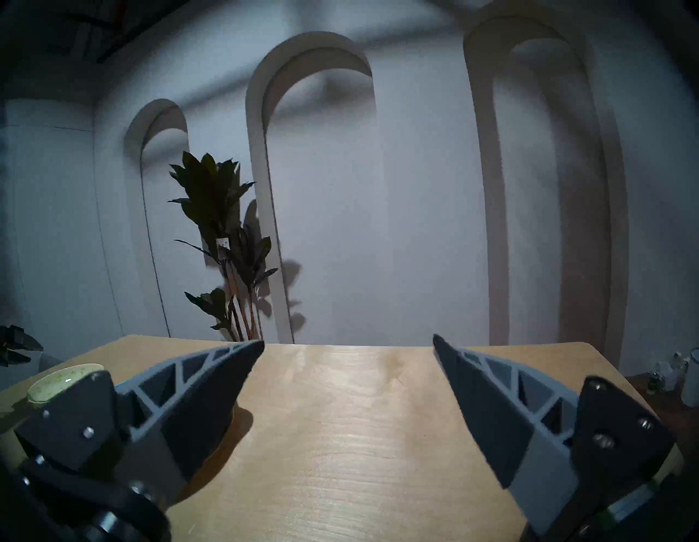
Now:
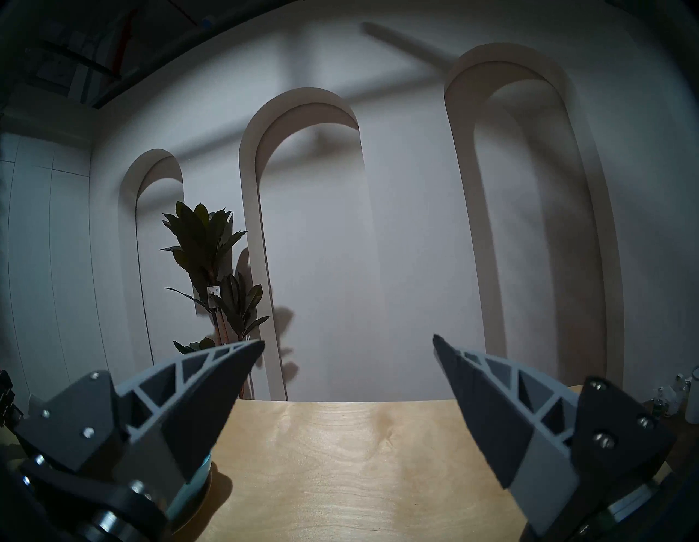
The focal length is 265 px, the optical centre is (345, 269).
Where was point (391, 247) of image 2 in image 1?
[402, 201]
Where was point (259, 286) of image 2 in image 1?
[267, 239]
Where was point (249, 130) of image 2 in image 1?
[255, 77]
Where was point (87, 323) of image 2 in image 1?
[97, 278]
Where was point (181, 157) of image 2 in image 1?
[186, 107]
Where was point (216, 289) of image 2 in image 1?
[225, 241]
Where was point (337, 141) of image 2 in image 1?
[348, 88]
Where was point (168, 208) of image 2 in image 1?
[174, 158]
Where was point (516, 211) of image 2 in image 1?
[530, 170]
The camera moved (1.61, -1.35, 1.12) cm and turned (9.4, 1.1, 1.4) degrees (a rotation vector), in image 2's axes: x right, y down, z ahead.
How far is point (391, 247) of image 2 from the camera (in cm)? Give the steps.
Match in image 1: (402, 201)
Lens distortion: small
With the camera's turn undone = (402, 201) rotated by (-9.4, -1.1, -1.4) degrees = (394, 245)
Shift in x = 394 - 391 = 3 px, too small to triangulate
Depth by eye ≈ 143.6 cm
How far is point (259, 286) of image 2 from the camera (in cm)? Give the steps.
Match in image 1: (267, 239)
Lens distortion: small
With the camera's turn undone = (267, 239) rotated by (-9.4, -1.1, -1.4) degrees = (262, 285)
Shift in x = 262 - 259 = 3 px, too small to triangulate
Depth by eye ≈ 153.7 cm
